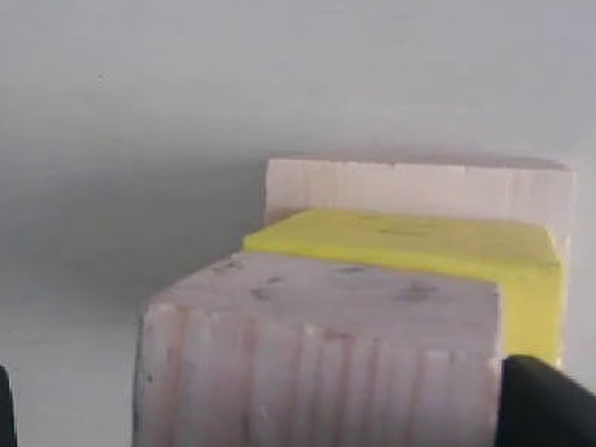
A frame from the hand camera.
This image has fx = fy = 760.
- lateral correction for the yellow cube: Right
